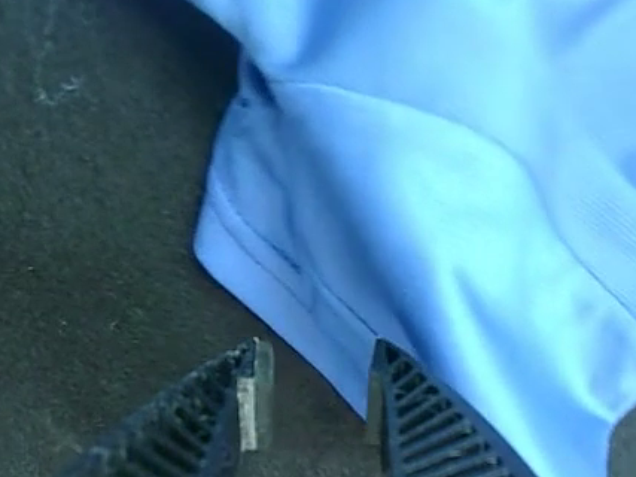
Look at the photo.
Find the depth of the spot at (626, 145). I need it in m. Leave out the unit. 0.157
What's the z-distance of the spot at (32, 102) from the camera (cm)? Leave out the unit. 15.9
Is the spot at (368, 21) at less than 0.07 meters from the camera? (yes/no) No.
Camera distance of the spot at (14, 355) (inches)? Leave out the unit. 7.0
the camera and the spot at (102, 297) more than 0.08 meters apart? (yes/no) Yes.
